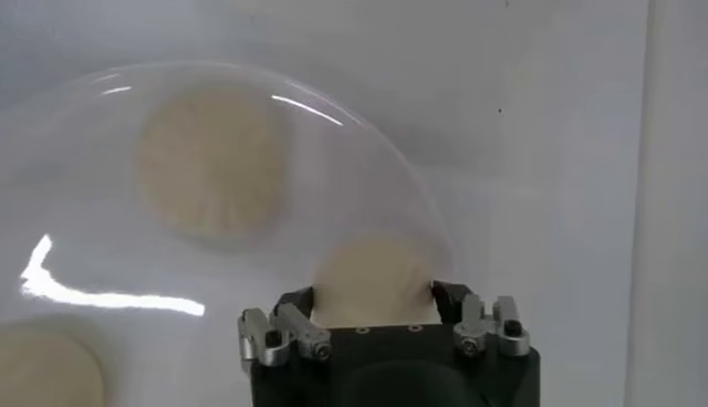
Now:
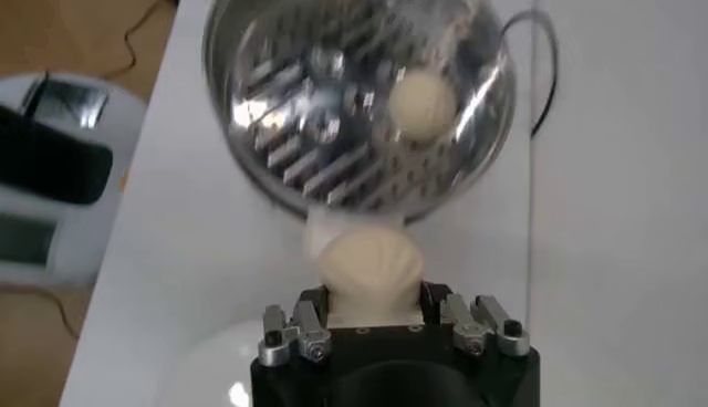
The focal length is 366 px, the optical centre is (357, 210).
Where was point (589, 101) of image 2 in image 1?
out of view
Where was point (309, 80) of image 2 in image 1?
out of view
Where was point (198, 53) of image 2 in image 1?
out of view
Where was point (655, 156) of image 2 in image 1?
out of view
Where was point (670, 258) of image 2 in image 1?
out of view
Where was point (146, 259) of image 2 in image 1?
out of view
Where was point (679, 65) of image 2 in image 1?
out of view
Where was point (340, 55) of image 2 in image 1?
out of view
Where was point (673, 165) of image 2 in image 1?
out of view
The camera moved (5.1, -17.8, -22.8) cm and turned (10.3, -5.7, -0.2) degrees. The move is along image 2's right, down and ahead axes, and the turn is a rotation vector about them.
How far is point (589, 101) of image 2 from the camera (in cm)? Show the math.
Same point in image 1: out of view, so can't triangulate
Estimated depth: about 64.9 cm
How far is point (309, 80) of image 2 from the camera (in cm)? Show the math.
Same point in image 1: out of view, so can't triangulate
Estimated depth: about 40.2 cm
